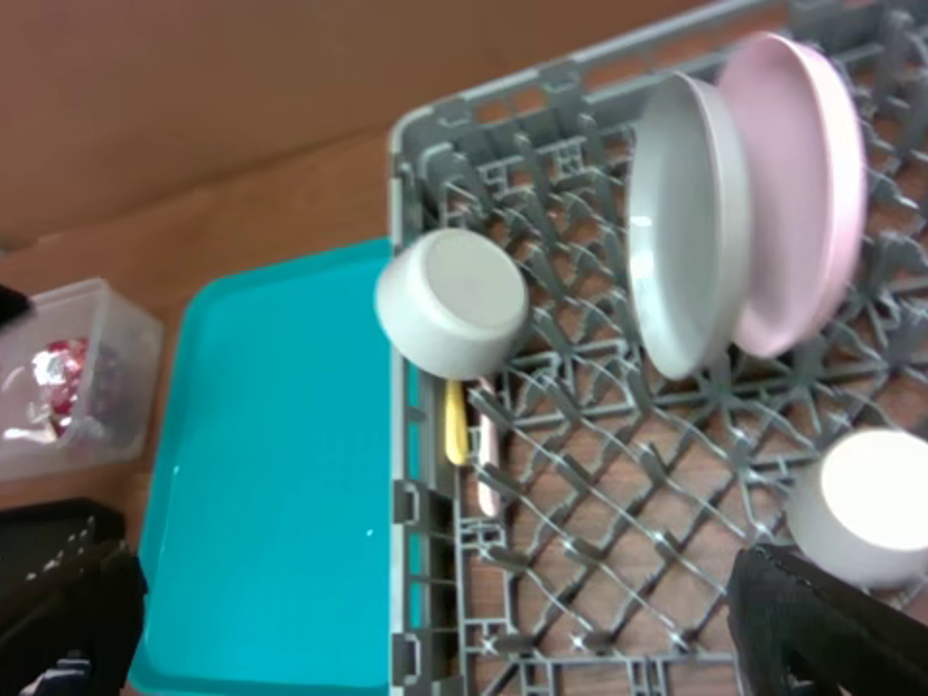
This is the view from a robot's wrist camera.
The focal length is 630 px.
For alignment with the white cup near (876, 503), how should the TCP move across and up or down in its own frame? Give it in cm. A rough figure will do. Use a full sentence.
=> The sideways and vertical offset from the gripper's axis to the white cup near (876, 503) is 21cm right and 12cm down.
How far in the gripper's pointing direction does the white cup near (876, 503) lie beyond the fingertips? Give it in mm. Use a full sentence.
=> The forward distance from the fingertips along the tool axis to the white cup near (876, 503) is 167mm.
